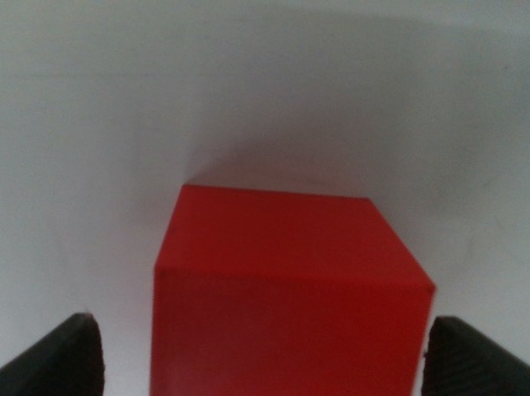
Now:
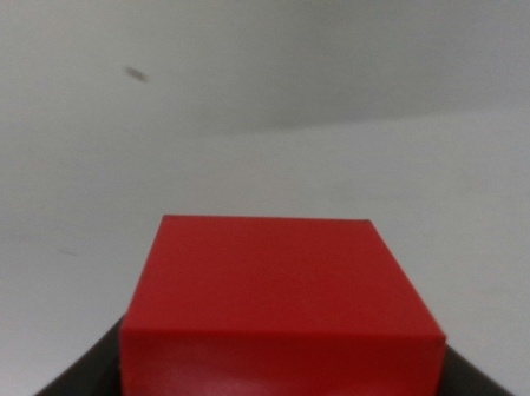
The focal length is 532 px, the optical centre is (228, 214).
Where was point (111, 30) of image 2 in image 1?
out of view
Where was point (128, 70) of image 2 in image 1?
out of view
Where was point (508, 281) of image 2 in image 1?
hidden
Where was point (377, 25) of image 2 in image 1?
out of view
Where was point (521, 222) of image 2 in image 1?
[487, 257]
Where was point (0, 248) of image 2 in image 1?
out of view
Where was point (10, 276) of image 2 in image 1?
out of view
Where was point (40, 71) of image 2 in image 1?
out of view
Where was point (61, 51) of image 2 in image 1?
out of view
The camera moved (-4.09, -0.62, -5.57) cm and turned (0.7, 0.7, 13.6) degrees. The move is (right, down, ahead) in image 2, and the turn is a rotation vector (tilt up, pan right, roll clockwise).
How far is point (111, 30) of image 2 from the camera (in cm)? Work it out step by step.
Same point in image 1: out of view, so can't triangulate
Estimated depth ≈ 17.4 cm
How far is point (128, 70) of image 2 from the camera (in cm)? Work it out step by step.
Same point in image 1: out of view, so can't triangulate
Estimated depth ≈ 17.7 cm
